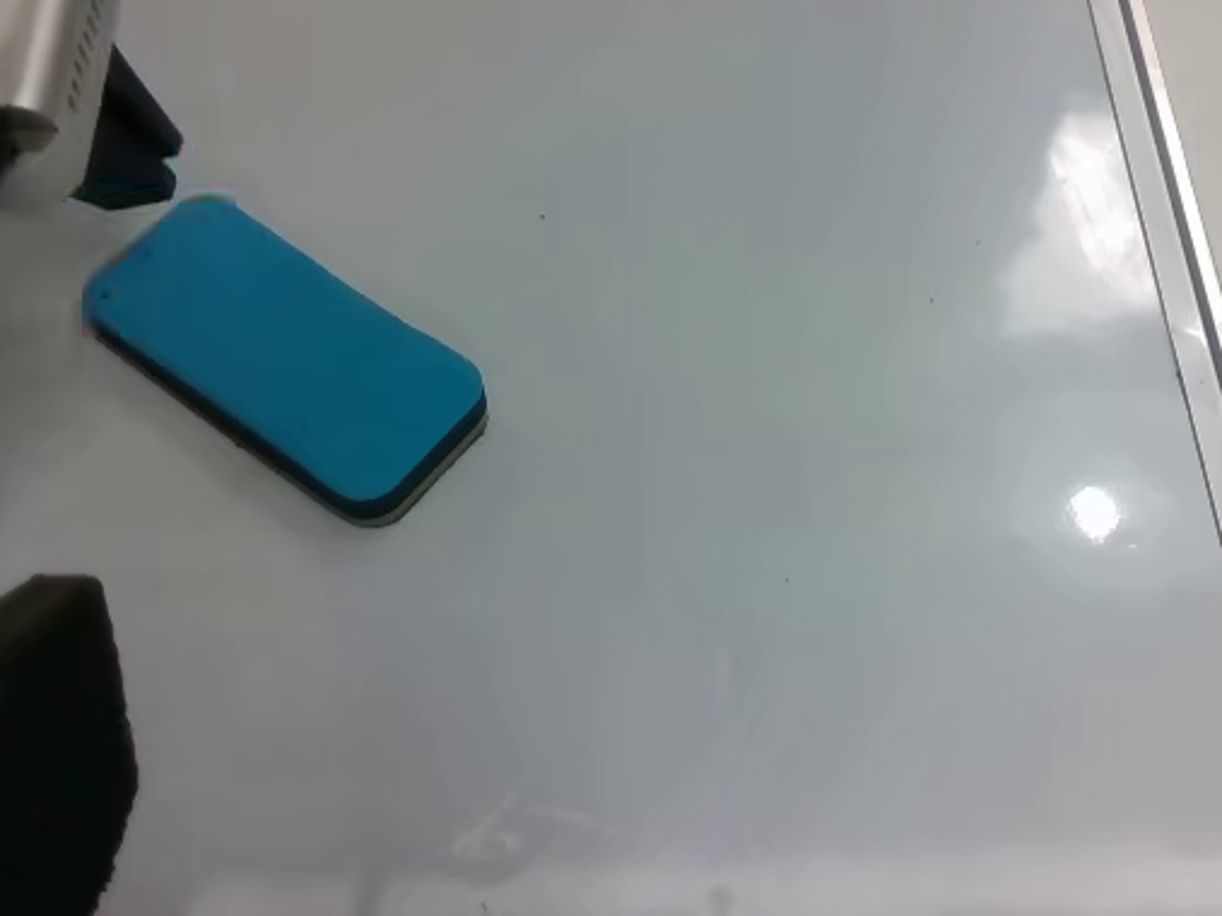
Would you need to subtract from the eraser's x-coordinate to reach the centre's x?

no

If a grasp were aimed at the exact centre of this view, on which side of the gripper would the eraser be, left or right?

left

